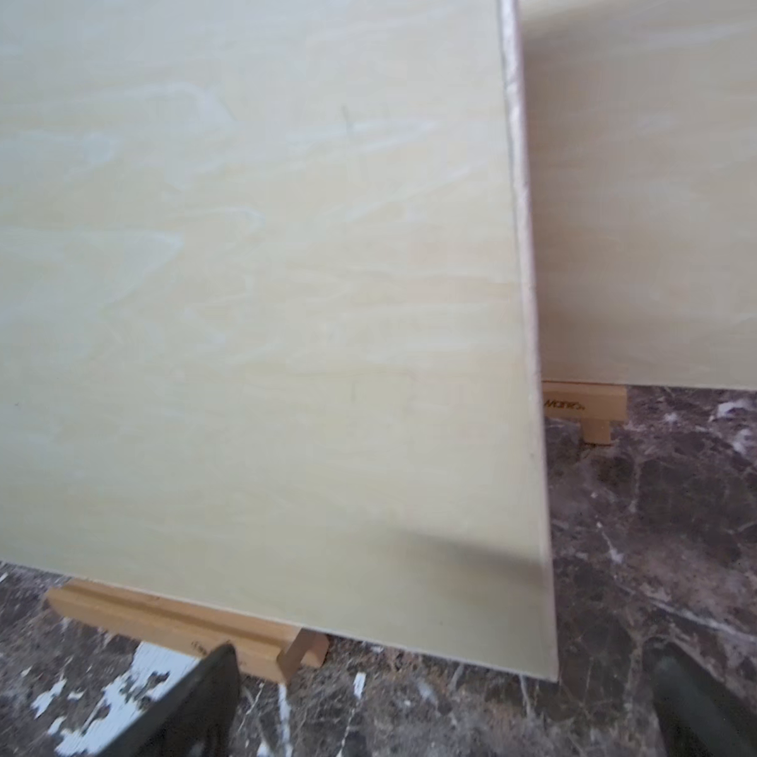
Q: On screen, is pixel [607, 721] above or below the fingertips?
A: Below
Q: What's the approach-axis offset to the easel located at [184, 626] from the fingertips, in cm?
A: 9.4 centimetres
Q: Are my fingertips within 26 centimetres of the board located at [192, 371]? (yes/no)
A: Yes
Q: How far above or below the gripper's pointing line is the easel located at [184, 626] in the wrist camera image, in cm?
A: Down 13.6 centimetres
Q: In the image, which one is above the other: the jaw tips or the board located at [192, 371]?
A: The board located at [192, 371]
